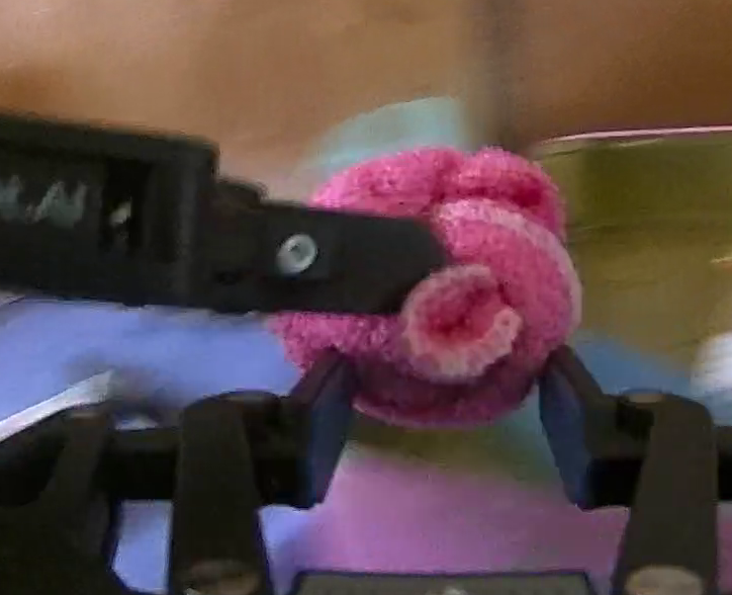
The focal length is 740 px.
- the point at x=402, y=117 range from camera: 0.49 metres
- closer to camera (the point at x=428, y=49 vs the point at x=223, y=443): the point at x=223, y=443
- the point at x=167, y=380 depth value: 0.40 metres
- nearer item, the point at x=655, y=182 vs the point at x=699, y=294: the point at x=699, y=294
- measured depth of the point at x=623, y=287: 0.38 metres
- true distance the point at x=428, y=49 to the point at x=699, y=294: 0.27 metres
